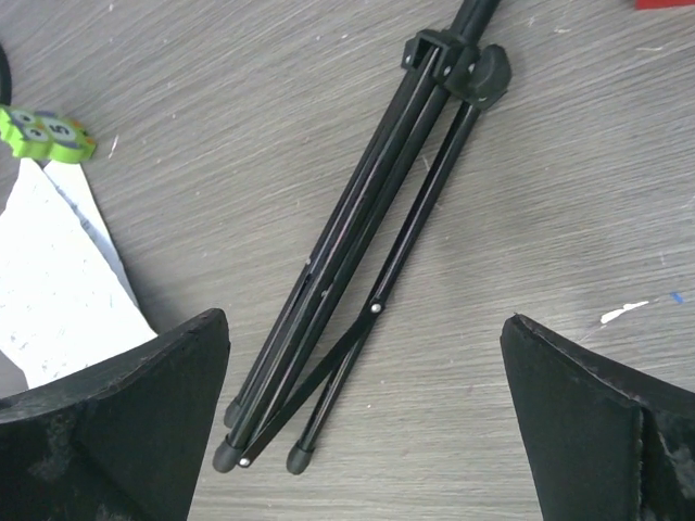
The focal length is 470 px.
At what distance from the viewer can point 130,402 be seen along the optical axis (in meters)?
0.091

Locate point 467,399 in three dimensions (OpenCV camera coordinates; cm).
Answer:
(8.2, 9.5, 31.3)

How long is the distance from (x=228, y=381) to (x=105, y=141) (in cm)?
25.4

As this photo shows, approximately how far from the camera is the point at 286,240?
1.212 ft

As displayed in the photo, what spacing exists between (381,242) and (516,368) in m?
0.206

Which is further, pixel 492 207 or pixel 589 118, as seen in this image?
pixel 492 207

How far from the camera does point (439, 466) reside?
32.8 cm

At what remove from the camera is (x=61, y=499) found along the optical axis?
2.82 inches

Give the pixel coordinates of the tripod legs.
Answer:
[374, 240]

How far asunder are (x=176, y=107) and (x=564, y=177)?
317mm

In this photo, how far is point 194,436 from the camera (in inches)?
4.86

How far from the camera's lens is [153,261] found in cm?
44.2

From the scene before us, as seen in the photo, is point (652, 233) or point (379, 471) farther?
point (379, 471)

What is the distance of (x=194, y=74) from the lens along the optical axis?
39.5cm

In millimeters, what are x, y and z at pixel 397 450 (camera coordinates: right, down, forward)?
(38, 141, 343)

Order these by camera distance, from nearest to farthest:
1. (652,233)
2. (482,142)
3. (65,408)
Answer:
(65,408)
(652,233)
(482,142)

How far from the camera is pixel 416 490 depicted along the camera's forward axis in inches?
13.33

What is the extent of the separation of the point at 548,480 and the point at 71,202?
51.0cm
